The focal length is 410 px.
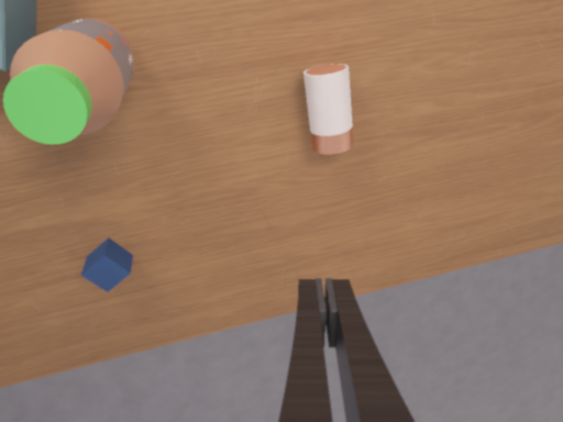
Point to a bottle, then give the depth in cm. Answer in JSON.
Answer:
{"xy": [68, 80], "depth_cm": 16.2}

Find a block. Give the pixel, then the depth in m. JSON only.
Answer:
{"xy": [108, 265], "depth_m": 0.325}

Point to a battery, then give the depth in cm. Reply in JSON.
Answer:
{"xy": [329, 108], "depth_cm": 29.8}

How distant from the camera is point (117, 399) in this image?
1371 mm

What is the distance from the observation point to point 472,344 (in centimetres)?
168.9

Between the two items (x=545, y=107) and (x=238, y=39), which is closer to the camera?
(x=238, y=39)

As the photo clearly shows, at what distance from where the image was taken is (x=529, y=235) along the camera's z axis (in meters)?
0.46

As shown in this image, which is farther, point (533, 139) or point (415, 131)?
point (533, 139)

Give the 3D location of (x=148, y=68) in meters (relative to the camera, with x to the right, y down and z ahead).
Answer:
(-0.093, -0.100, 0.287)

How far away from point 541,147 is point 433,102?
139 mm

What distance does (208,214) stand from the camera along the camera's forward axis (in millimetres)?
353

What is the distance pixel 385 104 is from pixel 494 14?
0.11 metres

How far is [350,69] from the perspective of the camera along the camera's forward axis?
320mm

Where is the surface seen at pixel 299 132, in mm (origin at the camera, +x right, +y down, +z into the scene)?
(15, -65, 336)

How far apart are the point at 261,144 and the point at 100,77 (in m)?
0.16

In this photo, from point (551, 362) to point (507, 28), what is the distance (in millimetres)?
2084

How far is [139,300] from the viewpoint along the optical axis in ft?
1.25

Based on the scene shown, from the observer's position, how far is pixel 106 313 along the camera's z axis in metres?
0.38

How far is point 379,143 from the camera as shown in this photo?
0.36m

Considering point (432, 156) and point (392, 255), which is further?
point (392, 255)
